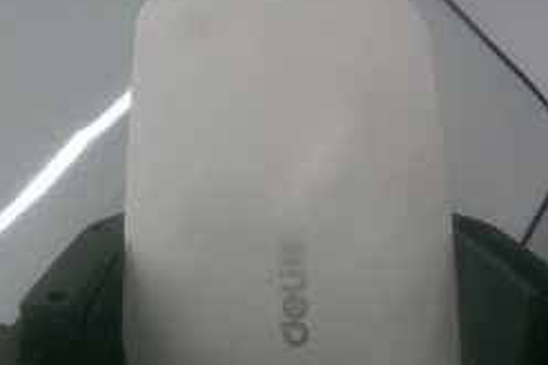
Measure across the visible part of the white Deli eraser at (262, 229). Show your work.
Physical size ≈ 5.8 cm
Endpoints: (125, 229), (451, 229)
Size in pixels = 451 - 125 = 326 px
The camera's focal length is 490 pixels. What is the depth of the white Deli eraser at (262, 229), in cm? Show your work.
Distance from the camera = focal length × physical size / size in pixels = 490 × 5.8 / 326 = 8.7 cm
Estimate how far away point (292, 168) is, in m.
0.088
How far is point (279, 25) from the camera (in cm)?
9.6
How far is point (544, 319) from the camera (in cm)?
6.4
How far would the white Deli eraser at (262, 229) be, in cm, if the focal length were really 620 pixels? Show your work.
Distance from the camera = focal length × physical size / size in pixels = 620 × 5.8 / 326 = 11.0 cm
